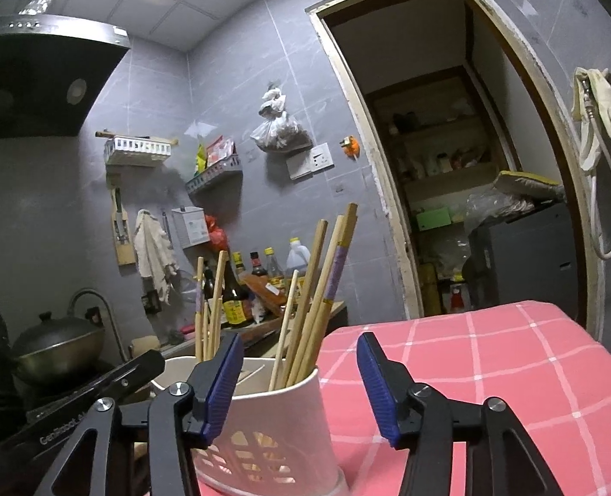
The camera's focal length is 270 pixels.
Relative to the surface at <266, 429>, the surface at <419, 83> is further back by 63.8 inches.
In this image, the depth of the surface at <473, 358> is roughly 11.2 inches.
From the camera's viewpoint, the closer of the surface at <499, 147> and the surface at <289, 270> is the surface at <289, 270>.
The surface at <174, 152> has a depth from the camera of 41.5 inches.
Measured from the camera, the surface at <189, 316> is 37.4 inches away.
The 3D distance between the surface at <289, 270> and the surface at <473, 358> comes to 27.7 inches.
